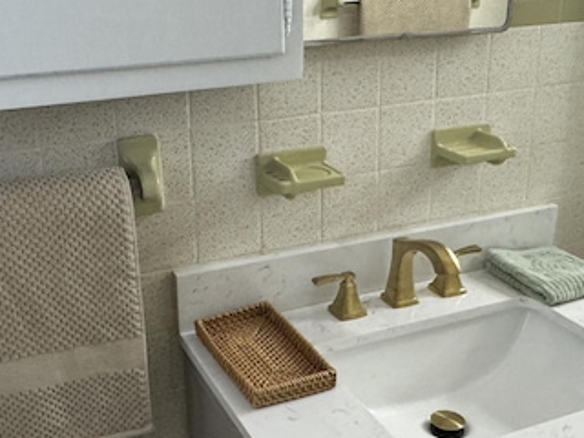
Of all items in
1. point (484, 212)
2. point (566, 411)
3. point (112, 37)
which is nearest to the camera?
point (112, 37)

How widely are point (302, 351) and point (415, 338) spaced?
235 millimetres

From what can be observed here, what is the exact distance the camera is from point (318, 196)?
4.13 ft

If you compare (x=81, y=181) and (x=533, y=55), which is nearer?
(x=81, y=181)

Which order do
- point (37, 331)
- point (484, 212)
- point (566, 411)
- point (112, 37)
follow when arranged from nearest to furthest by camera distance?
point (112, 37)
point (37, 331)
point (566, 411)
point (484, 212)

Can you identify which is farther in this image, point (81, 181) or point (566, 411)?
point (566, 411)

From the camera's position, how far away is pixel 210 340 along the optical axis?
1.14 meters

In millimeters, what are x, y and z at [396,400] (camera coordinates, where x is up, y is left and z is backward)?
(-299, -172, -1254)

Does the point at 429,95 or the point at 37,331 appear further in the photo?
the point at 429,95

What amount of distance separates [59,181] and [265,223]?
37cm

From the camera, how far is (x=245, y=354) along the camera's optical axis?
112 cm

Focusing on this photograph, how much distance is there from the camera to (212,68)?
87 cm

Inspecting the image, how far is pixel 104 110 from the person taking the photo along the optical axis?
1.07 metres

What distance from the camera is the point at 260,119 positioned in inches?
45.9

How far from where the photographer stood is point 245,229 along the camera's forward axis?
1.22 meters

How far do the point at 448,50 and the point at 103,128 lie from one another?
583 mm

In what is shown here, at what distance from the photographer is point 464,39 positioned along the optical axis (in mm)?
1283

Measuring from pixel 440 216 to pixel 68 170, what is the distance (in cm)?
66

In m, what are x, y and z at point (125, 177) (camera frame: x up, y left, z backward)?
(0.05, 0.22, -1.01)

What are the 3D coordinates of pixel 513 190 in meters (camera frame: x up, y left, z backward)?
(0.05, -0.41, -1.43)

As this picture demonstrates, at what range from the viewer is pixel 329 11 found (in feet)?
3.78

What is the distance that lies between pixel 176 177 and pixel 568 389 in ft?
2.29

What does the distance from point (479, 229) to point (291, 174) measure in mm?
437
